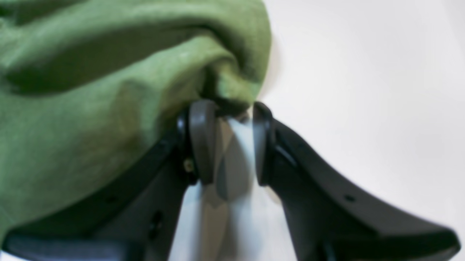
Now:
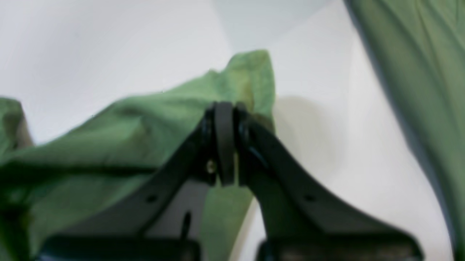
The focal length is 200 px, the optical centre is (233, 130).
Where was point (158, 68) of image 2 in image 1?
out of view
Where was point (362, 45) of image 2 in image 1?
out of view
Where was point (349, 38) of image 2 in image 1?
out of view
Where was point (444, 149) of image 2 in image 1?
out of view
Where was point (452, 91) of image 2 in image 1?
out of view
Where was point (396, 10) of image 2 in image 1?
out of view
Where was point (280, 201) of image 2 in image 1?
on the gripper
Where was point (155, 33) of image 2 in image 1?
out of view
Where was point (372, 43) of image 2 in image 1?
out of view
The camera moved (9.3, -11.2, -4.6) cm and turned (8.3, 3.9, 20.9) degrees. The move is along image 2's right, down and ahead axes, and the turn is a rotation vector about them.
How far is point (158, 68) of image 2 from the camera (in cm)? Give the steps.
Match in image 1: out of view, so can't triangulate
Depth by eye ~ 22.4 cm
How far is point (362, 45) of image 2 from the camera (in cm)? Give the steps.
Match in image 1: out of view, so can't triangulate
Depth by eye ~ 23.9 cm
